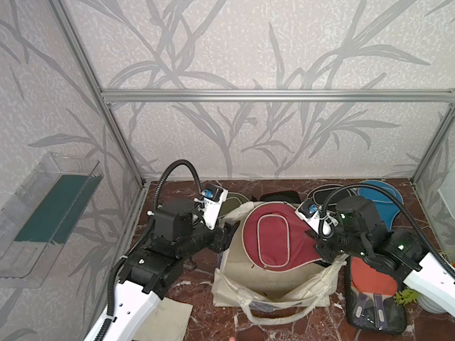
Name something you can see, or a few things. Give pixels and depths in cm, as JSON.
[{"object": "beige gardening glove", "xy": [171, 317], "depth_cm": 86.6}]
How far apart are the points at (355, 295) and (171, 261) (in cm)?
62.6
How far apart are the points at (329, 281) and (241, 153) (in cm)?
68.3
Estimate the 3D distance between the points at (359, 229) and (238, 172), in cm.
77.7
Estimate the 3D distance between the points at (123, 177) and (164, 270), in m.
0.816
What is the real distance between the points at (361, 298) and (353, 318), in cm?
7.1
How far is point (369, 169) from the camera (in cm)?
125.6
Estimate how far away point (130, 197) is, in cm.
121.3
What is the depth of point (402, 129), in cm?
109.7
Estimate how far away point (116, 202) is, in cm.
110.3
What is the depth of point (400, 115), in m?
1.055
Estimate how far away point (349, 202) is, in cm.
55.4
